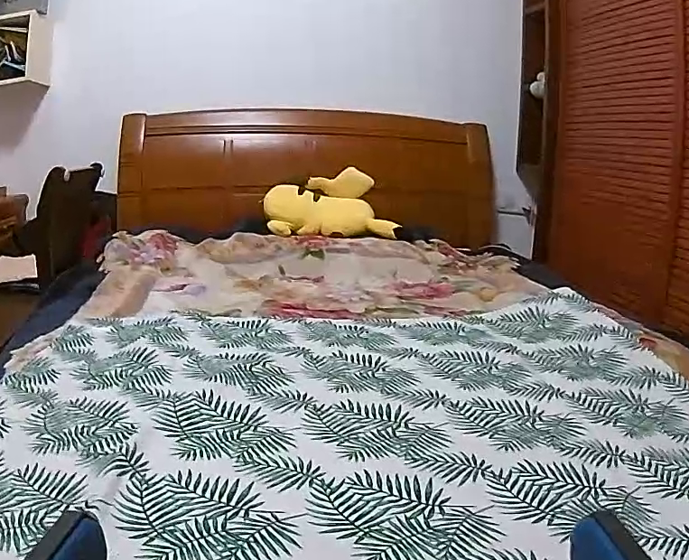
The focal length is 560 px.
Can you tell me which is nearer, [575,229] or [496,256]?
[575,229]

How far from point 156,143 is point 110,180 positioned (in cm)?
23.8

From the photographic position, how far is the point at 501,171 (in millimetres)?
2291

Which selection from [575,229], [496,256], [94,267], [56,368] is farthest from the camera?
[496,256]

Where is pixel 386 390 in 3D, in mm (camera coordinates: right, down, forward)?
(66, 171, 855)

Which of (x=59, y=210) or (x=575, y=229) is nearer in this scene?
(x=59, y=210)

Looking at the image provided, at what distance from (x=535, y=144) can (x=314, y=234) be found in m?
0.989

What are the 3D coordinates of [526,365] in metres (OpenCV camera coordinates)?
(0.330, 0.148, 0.968)

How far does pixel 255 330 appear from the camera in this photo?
110.6cm

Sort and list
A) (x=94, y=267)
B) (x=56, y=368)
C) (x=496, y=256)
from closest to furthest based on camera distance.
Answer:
(x=56, y=368) → (x=94, y=267) → (x=496, y=256)

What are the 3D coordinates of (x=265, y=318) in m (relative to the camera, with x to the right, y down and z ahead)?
(-0.173, 0.082, 1.206)

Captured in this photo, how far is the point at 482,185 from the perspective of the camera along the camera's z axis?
2221 millimetres

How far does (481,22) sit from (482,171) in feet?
2.169

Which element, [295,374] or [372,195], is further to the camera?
[372,195]

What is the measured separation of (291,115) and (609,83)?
1.159 metres

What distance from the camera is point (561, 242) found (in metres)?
1.817

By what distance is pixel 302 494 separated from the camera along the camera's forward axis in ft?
1.862

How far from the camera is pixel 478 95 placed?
7.285 feet

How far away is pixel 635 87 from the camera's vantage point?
4.496 feet

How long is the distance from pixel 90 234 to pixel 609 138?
1.650m

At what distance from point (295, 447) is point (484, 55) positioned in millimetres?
2022

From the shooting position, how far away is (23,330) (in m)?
1.105

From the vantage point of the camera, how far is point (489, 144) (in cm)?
223.0
